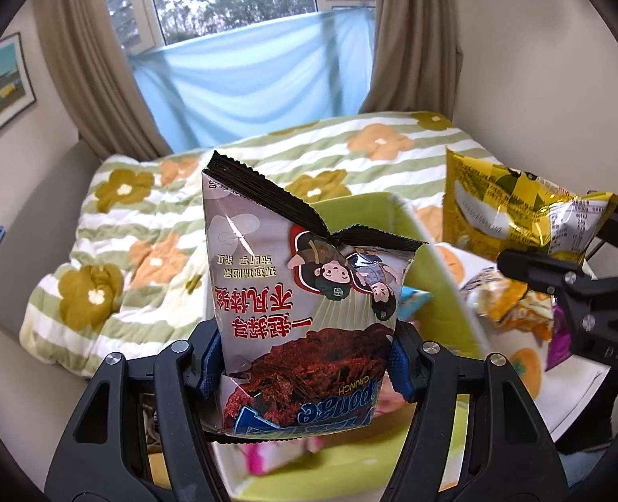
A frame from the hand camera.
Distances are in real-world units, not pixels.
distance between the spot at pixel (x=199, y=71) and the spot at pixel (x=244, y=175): 1.289 m
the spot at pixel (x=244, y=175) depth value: 0.077 m
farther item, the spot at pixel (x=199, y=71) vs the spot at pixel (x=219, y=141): The spot at pixel (x=219, y=141)
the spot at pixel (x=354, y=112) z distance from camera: 1.245 m
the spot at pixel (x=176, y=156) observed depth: 1.033 m
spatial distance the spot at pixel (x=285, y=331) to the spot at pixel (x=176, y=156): 1.265 m
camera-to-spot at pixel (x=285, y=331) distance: 0.076 m
